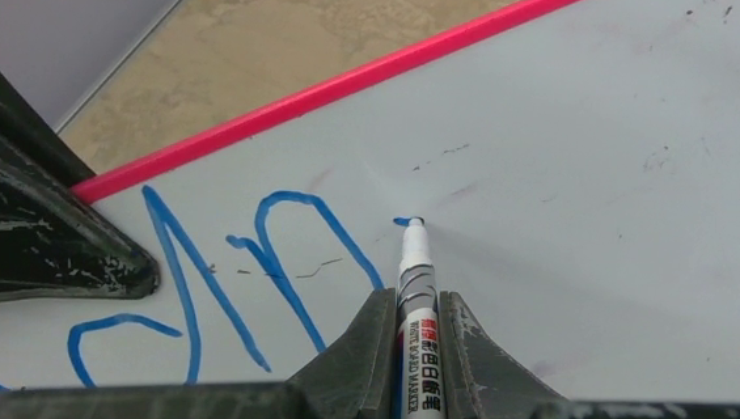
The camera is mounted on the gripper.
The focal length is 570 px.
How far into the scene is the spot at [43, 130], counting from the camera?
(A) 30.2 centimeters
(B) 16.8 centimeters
B
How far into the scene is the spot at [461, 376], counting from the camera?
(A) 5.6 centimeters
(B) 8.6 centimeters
B
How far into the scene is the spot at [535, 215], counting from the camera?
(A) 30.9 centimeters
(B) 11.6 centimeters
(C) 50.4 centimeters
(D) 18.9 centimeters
D
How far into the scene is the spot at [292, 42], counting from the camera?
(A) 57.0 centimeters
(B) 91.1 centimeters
A
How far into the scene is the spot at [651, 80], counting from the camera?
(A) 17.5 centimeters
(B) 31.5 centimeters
A
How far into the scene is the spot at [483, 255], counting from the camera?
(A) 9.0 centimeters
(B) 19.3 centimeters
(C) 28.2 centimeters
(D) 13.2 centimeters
B
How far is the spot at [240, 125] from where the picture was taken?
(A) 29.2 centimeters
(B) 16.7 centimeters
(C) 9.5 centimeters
B
